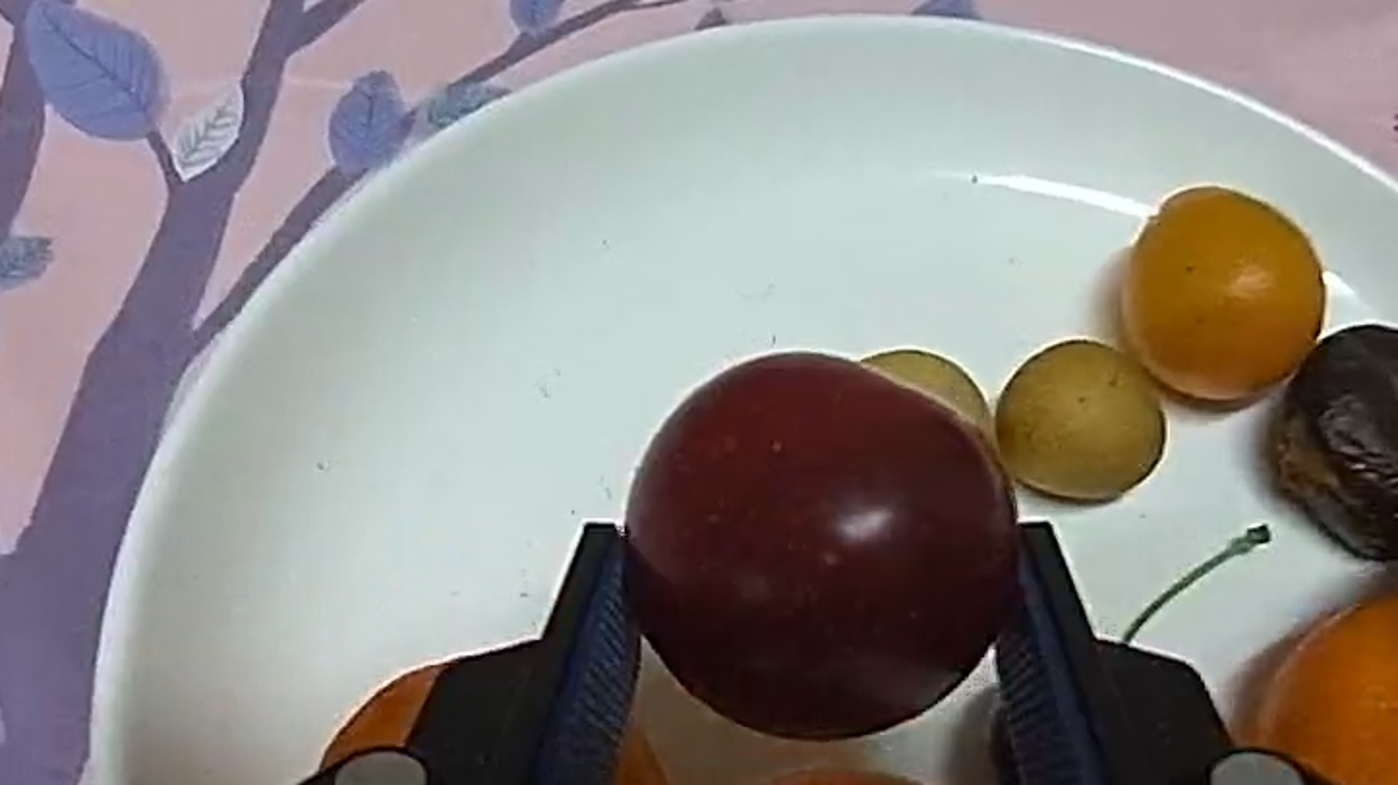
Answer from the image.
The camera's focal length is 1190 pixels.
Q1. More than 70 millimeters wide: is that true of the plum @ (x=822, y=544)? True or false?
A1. false

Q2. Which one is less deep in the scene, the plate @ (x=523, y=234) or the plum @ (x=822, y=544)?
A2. the plum

